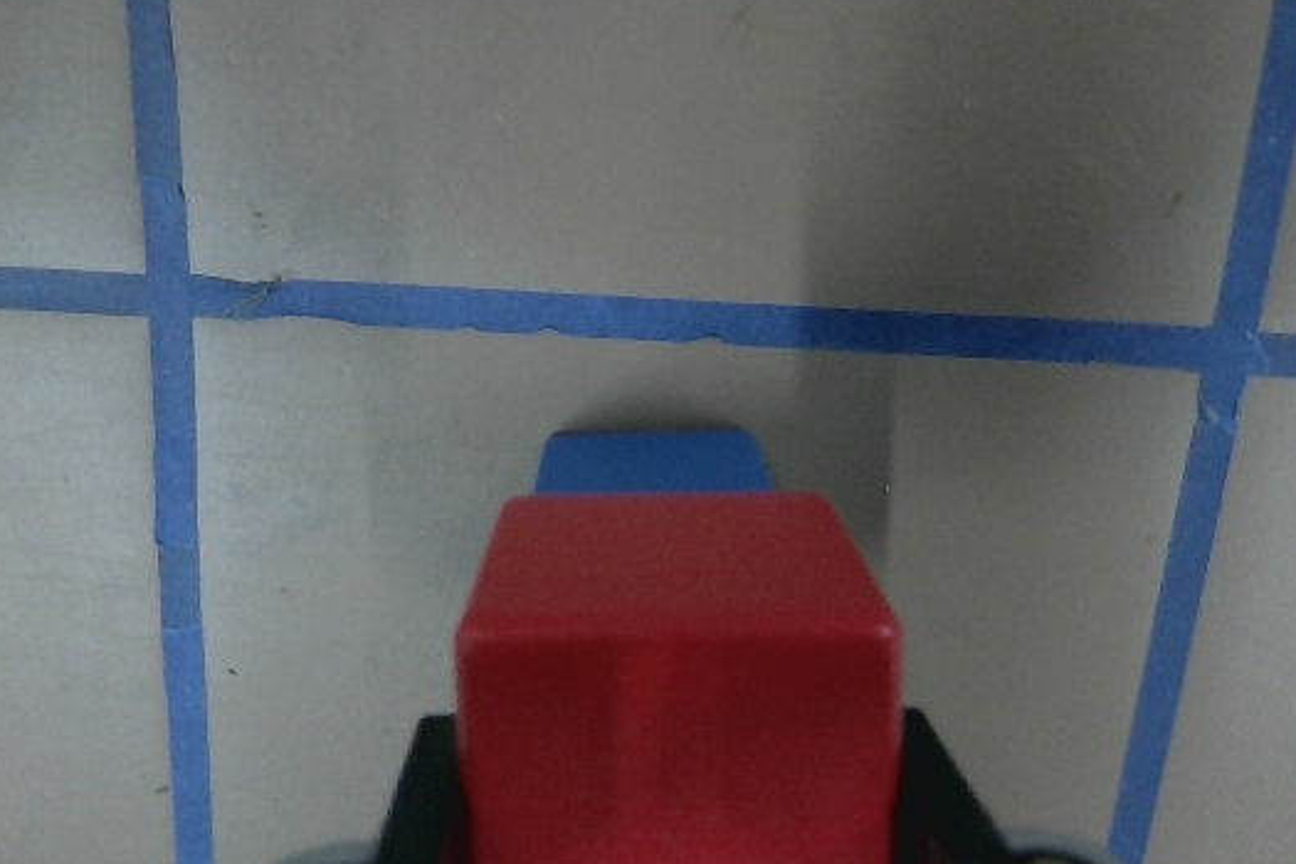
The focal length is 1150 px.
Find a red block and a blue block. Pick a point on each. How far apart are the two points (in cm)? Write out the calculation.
Red block: at (677, 717), depth ≈ 13.7 cm
Blue block: at (645, 462), depth ≈ 24.5 cm
Difference in the image plane ≈ 2.1 cm
Depth difference = 24.5 - 13.7 = 10.8 cm
Distance = √(difference in the image plane² + depth difference²) = √(2.1² + 10.8²) = 11.0 cm
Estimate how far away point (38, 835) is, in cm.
29.9
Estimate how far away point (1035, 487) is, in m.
0.262
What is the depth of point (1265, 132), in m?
0.239
